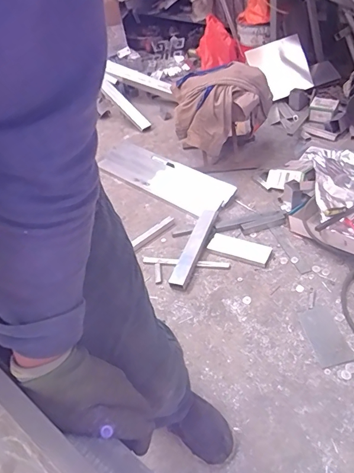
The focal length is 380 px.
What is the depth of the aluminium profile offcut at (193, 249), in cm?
133.4
